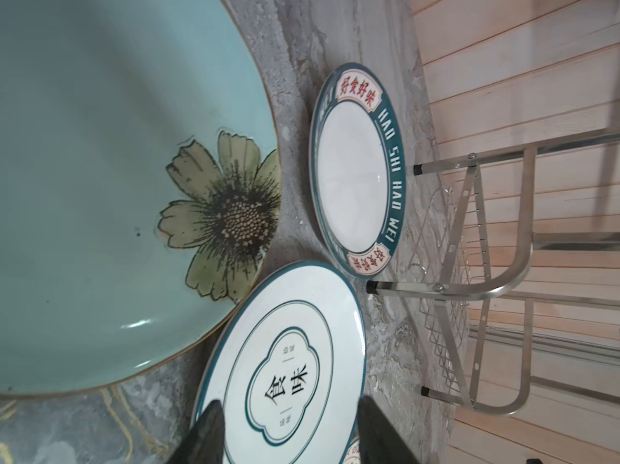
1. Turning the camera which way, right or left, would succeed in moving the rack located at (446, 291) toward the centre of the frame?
Right.
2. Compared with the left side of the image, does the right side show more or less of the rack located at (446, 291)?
More.
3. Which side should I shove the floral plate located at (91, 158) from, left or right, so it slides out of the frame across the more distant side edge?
Left.
